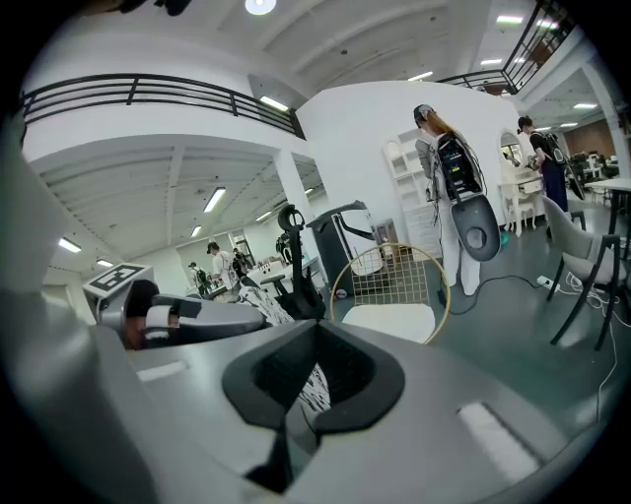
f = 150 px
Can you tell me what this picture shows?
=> A fisheye view past a grey gripper shows a large white-walled indoor space with several people, some wearing backpack-like gear, among chairs, tables and shelves.
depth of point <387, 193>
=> 2.21 m
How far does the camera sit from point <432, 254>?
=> 1.71 m
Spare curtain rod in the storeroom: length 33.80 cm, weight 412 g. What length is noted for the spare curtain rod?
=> 33.80 cm
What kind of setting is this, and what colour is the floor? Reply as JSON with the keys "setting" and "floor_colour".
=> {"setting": "large indoor workspace with a railed upper level", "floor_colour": "dark green-grey"}
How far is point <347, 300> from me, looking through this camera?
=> 1.64 m
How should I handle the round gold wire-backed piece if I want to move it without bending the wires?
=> Lift it by its solid base or sturdy outer frame rather than pulling on the thin wire grid.
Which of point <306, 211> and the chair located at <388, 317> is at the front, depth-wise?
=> the chair located at <388, 317>
